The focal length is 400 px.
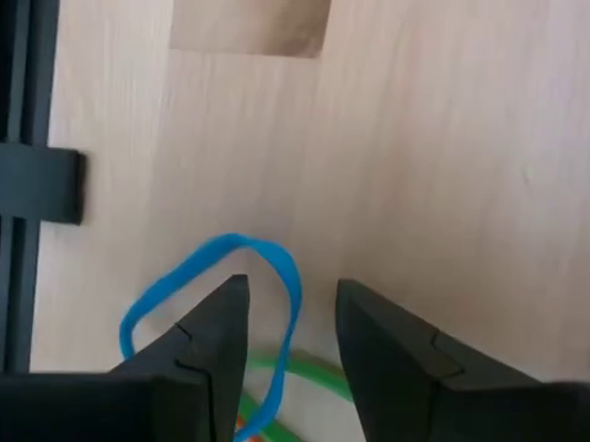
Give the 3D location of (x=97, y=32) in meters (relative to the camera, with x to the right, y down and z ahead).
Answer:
(-0.062, -0.059, 0.119)

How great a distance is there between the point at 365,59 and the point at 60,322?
129mm

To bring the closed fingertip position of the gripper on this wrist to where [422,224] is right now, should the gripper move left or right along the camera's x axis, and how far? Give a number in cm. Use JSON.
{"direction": "right", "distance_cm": 3.1}

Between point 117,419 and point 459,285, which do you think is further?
point 459,285

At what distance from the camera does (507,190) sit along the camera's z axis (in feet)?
0.32

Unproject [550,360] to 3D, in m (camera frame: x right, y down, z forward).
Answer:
(0.059, 0.032, 0.097)

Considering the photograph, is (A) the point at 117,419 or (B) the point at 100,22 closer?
(A) the point at 117,419

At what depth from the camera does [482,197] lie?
0.320ft

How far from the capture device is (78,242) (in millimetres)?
127

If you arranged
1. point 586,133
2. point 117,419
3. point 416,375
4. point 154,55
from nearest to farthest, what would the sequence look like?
point 117,419 < point 416,375 < point 586,133 < point 154,55

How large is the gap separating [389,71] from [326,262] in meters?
0.05

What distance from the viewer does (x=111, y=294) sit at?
0.412 ft

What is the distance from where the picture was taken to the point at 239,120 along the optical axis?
0.11 metres

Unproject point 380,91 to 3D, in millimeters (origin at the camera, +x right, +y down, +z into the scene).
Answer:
(21, -32, 101)

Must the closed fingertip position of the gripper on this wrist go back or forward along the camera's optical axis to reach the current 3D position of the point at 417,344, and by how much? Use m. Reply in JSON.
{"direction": "back", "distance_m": 0.040}

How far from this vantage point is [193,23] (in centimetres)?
11.1

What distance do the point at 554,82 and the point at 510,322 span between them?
5.5 centimetres

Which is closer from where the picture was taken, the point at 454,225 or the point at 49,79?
the point at 454,225

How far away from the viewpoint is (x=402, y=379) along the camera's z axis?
7.2 centimetres

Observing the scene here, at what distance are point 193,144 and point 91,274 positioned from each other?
0.06 metres

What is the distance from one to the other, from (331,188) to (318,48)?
36mm

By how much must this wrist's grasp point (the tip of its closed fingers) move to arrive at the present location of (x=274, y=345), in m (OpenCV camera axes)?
(-0.006, 0.016, 0.003)

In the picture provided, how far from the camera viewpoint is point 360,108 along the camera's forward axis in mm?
102

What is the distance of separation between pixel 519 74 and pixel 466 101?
1.2 centimetres

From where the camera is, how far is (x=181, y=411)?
39 mm

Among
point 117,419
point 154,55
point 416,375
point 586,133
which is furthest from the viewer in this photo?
point 154,55

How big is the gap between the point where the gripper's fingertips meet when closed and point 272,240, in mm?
16
